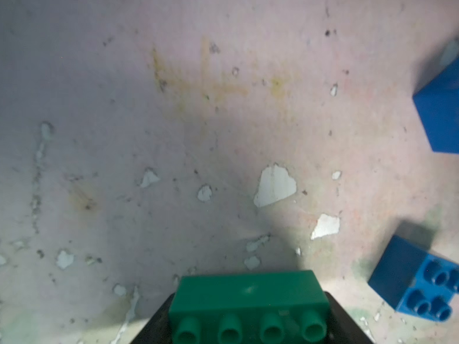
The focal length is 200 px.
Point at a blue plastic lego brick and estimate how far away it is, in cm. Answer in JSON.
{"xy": [417, 281], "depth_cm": 9.5}
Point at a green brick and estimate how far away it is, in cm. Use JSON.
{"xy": [268, 308], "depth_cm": 7.5}
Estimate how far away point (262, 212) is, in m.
0.091
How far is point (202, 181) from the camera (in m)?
0.083
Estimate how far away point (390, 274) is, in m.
0.104
